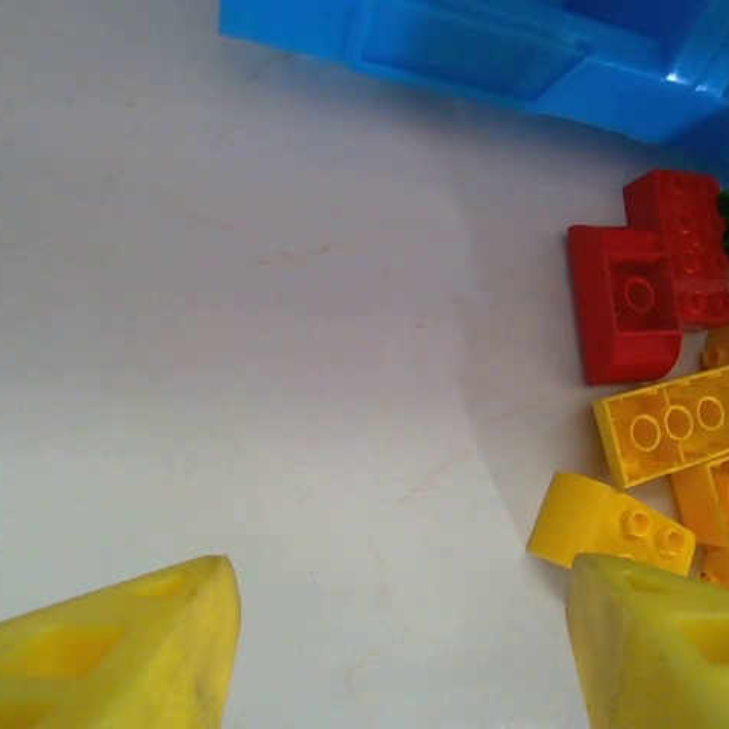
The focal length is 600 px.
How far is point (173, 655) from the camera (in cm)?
7.0
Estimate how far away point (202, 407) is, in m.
0.187
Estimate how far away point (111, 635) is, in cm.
7.1
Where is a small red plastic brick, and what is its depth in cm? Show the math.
Location: (629, 333)
Opposite edges: (576, 307), (674, 296)
Apparent size = √((674 − 576)² + (307 − 296)²) = 99 px
True size ≈ 3.7 cm
Distance from the camera = focal length × true size ÷ apparent size = 600 × 3.7 ÷ 99 = 22.4 cm
